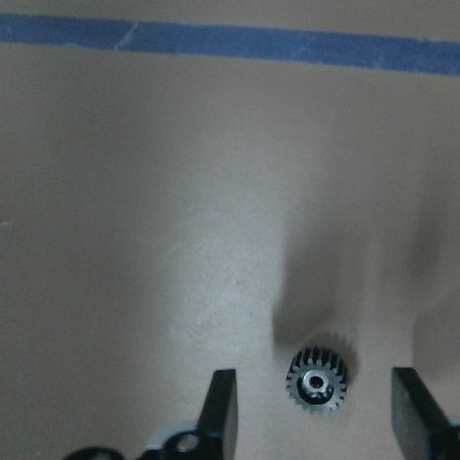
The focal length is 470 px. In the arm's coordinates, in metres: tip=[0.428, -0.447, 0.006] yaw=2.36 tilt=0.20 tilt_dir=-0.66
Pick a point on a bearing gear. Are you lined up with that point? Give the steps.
Bearing gear: pixel (318, 373)
Where the gripper would land: (316, 381)
Gap right in the image: about 0.001 m
Gap up in the image: about 0.004 m
Image right, in the arm's axes = (cos(yaw), sin(yaw)) = (cos(2.36), sin(2.36)) = (-0.710, 0.704)
Image up, in the arm's axes = (-sin(yaw), cos(yaw)) = (-0.704, -0.710)
Move = gap right * image right + gap up * image up = 0.001 * (-0.710, 0.704) + 0.004 * (-0.704, -0.710) = (-0.004, -0.002) m
Goal = tip + move = (0.428, -0.447) + (-0.004, -0.002) = (0.424, -0.449) m
Length of the move = sqrt((-0.004)^2 + (-0.002)^2) = 0.004 m
Lined up (within 0.02 m)? 0.004 < 0.02, so yes
